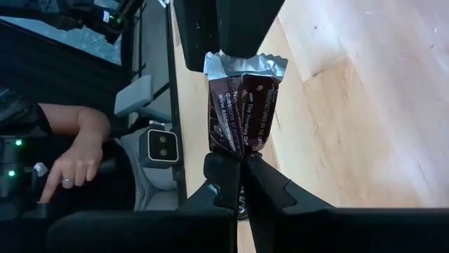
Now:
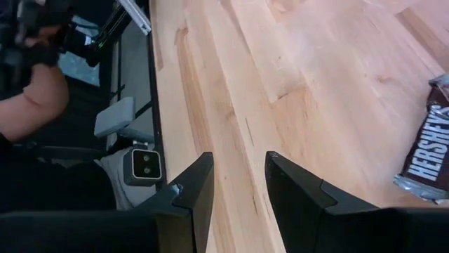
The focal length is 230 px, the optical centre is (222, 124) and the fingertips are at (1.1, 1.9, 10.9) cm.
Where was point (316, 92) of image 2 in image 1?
[360, 67]
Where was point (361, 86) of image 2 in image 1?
[424, 59]
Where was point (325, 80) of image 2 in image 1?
[374, 53]
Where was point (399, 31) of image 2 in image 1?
out of view
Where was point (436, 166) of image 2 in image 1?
out of view
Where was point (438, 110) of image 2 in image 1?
out of view
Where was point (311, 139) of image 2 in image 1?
[352, 124]
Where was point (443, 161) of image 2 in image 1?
out of view
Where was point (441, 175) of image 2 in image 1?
out of view
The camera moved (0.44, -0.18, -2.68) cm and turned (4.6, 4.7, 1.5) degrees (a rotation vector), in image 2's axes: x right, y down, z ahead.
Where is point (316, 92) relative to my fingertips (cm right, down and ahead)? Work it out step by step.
Match in image 1: (360, 67)
Lens distortion: small, but the point shifts too little to triangulate reliably
Depth ~ 22.1 cm
Right of the camera = (x - centre x) * depth / focal length = (316 - 222) * 22.1 / 230 = 9.0 cm
Down from the camera = (y - centre y) * depth / focal length = (92 - 124) * 22.1 / 230 = -3.1 cm
From the fingertips = (right, down, depth) - fingertips = (9.0, -3.1, 22.1) - (1.1, 1.9, 10.9) = (7.9, -5.0, 11.2) cm
Between the fingers? no
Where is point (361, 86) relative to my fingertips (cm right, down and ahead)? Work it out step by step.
Match in image 1: (424, 59)
Lens distortion: small
With the camera's turn undone = (424, 59) rotated by (-4.6, -4.7, -1.5) degrees = (388, 77)
Shift in x = 388 - 361 = 27 px
Pixels from centre = 388 - 222 = 166 px
Depth = (focal length * move right - pixels from centre * move ahead) / shift = (230 * 0.44 - 166 * (-2.68)) / 27 = (101.2 - (-444.88)) / 27 = 546.08 / 27 = 20.2 cm
Right of the camera ~ 12.4 cm
Down from the camera ~ -3.4 cm
From the fingertips = (right, down, depth) - fingertips = (12.4, -3.4, 20.2) - (1.1, 1.9, 10.9) = (11.3, -5.3, 9.3) cm
Between the fingers? no
